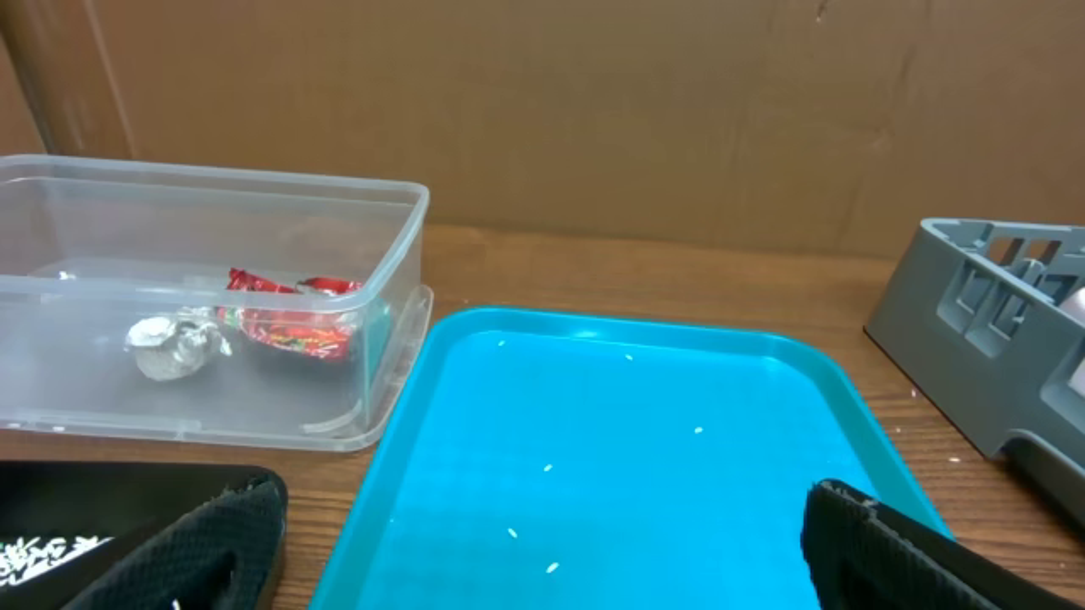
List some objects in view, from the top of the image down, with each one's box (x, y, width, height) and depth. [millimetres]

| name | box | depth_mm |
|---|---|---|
| clear plastic container | [0, 156, 432, 295] | 255 |
| gray plastic basket | [866, 219, 219, 305] | 386 |
| red snack wrapper | [219, 269, 142, 92] | 270 |
| blue plastic tray | [312, 308, 636, 302] | 320 |
| crumpled foil ball | [125, 312, 106, 69] | 278 |

